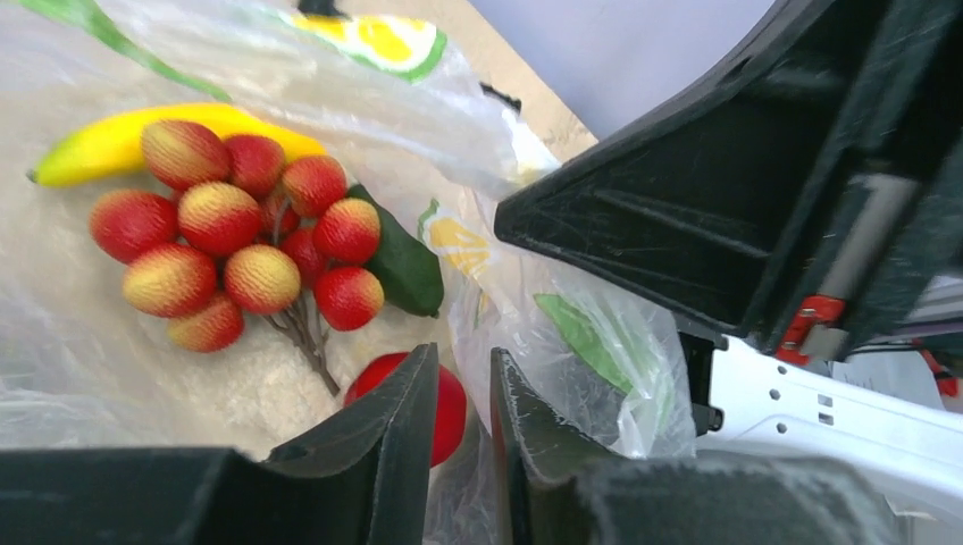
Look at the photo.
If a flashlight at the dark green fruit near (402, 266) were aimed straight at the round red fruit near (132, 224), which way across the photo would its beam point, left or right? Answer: left
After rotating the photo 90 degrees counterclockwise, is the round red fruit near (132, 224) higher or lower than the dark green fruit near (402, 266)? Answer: lower
